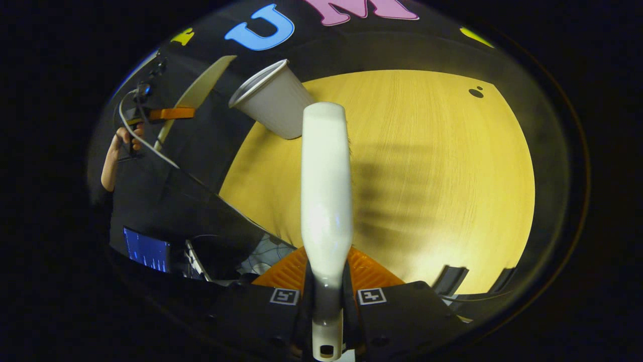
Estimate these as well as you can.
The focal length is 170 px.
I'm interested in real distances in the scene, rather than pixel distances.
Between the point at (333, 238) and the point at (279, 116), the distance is thirty-eight centimetres.
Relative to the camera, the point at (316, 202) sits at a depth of ten centimetres.
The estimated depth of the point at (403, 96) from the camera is thirty-three centimetres.
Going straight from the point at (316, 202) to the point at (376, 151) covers twenty-eight centimetres.
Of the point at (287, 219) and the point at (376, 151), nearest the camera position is the point at (376, 151).
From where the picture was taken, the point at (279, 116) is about thirty-seven centimetres away.
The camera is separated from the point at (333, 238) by nine centimetres.
